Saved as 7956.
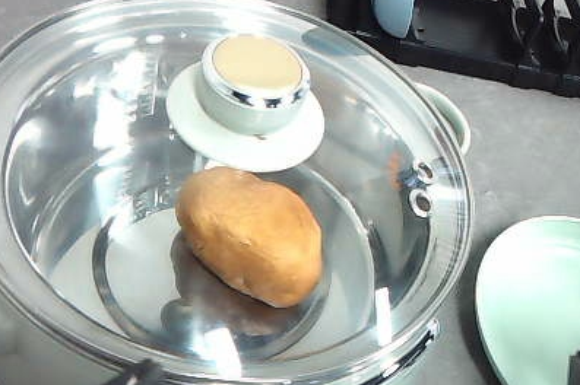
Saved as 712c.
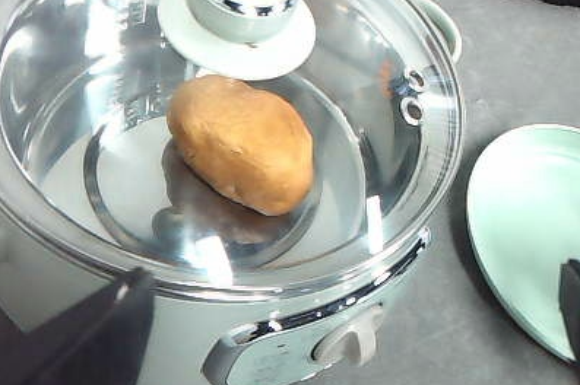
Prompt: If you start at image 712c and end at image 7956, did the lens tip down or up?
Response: Up.

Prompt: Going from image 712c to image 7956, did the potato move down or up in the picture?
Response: Down.

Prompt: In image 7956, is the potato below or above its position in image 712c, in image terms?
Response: Below.

